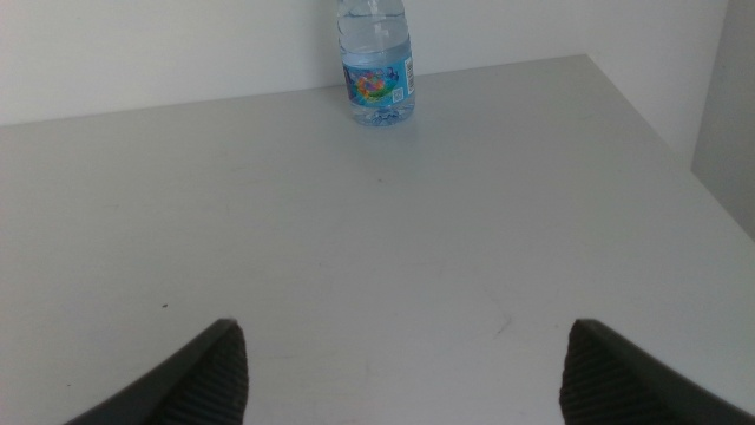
Prompt: Tell me how to nudge the arm so it's aiming right at the bottle.
A) 1.2 centimetres to the left and 5.8 centimetres down B) 1.2 centimetres to the left and 5.8 centimetres up
Response: B

Prompt: How far in front of the tool tip does the bottle sit along the tool axis, ignoring sideways offset?
A) 39.5 centimetres B) 18.4 centimetres C) 84.7 centimetres
Response: A

